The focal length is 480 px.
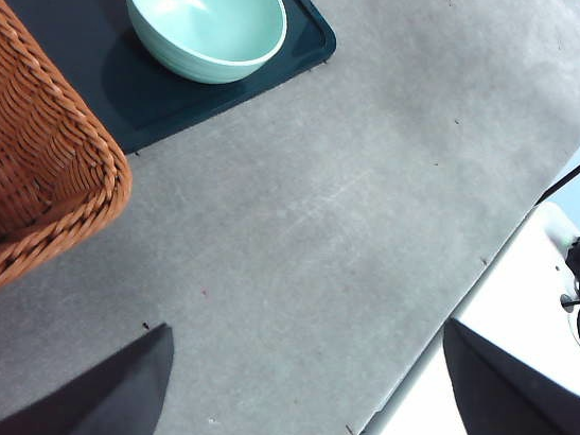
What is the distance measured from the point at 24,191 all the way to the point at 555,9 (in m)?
0.800

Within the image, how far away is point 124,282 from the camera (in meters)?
0.315

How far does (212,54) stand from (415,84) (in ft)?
0.762

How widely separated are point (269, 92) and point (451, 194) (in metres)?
0.208

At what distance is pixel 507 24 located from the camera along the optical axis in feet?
2.176

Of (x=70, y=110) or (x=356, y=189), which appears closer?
(x=70, y=110)

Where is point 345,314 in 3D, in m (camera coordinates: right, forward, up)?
(0.043, 0.376, -0.076)

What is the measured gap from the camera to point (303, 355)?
0.348 meters

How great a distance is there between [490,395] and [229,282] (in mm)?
265

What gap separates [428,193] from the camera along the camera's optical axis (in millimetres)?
469

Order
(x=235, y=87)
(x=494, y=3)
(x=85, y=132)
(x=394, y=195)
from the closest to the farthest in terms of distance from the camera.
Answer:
(x=85, y=132)
(x=235, y=87)
(x=394, y=195)
(x=494, y=3)

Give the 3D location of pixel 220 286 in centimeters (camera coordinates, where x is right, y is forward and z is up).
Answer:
(-4.9, 34.0, -4.9)

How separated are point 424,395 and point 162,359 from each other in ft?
1.043

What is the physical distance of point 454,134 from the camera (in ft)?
1.711

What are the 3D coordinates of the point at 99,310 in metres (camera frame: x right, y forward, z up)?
(-0.117, 0.302, -0.057)

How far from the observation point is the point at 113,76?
0.364 meters

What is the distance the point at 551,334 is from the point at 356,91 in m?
0.309

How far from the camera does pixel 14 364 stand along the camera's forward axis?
0.896 feet

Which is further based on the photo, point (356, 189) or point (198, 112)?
point (356, 189)

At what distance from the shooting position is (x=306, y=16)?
48.3cm

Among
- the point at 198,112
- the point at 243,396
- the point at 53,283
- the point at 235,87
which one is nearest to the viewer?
the point at 53,283

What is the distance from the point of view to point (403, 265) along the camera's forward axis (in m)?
0.420

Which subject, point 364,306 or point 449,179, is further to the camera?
point 449,179
